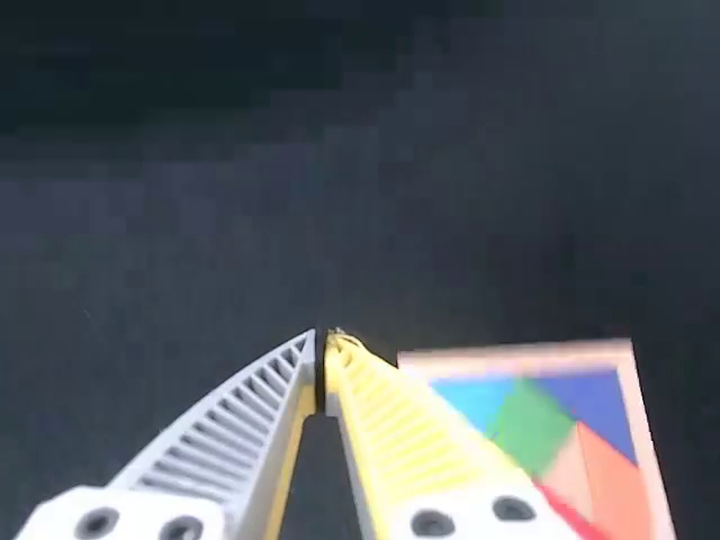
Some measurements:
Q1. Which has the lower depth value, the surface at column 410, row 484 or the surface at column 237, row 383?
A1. The surface at column 410, row 484.

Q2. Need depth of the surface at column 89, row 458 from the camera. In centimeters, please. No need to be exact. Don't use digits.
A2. Twenty-six centimetres.

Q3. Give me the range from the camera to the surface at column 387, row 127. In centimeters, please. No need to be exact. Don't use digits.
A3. Twenty-nine centimetres.

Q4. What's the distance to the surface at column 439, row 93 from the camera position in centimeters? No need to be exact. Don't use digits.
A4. Thirty centimetres.

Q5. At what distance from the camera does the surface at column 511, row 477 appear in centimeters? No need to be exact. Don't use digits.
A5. Eight centimetres.

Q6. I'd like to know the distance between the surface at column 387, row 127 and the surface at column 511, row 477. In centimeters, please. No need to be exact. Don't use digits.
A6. Twenty-four centimetres.

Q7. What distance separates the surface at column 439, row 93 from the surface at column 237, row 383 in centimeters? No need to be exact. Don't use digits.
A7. Twenty-four centimetres.

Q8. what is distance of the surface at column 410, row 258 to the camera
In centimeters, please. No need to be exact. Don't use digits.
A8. Twenty-eight centimetres.

